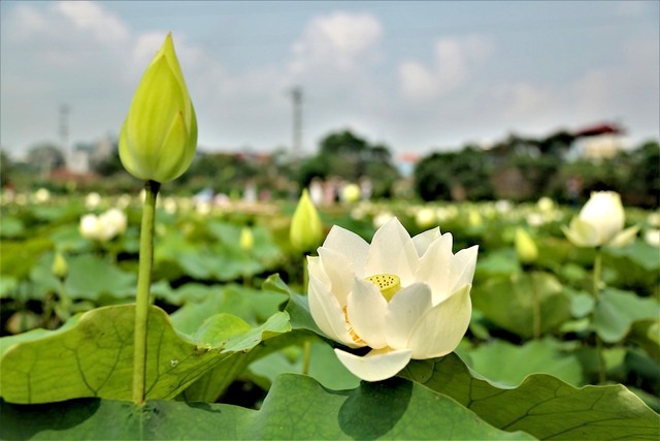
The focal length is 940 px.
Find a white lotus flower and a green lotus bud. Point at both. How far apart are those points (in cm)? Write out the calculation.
White lotus flower: at (390, 296), depth ≈ 84.4 cm
Green lotus bud: at (160, 122), depth ≈ 84.0 cm
Offset across the image ≈ 25.9 cm
Depth offset = 84.4 - 84.0 = 0.4 cm
Straight-line distance = √(offset across the image² + depth offset²) = √(25.9² + 0.4²) = 25.9 cm
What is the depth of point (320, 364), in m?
0.875
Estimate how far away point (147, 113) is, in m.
0.840
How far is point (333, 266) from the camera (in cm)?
84.3
